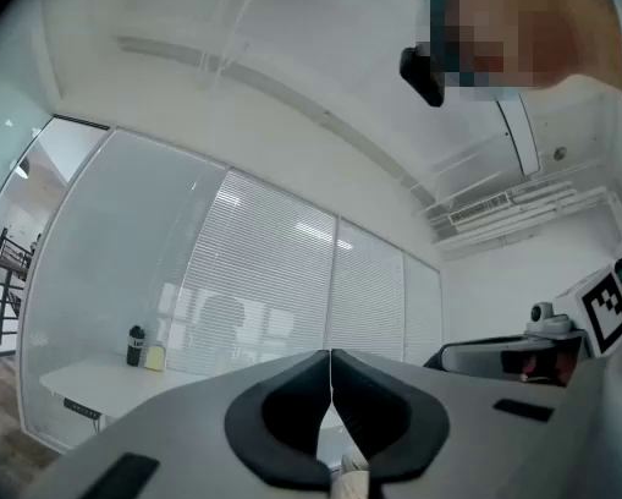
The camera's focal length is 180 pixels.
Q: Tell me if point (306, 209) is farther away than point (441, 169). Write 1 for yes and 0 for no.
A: 0
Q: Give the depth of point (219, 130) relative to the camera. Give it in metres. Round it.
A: approximately 1.4 meters
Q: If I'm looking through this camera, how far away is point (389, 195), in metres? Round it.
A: approximately 2.4 meters
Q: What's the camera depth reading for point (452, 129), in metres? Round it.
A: approximately 1.6 meters
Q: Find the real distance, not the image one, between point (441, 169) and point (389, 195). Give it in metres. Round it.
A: approximately 0.8 meters
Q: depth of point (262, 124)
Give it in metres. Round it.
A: approximately 1.7 meters
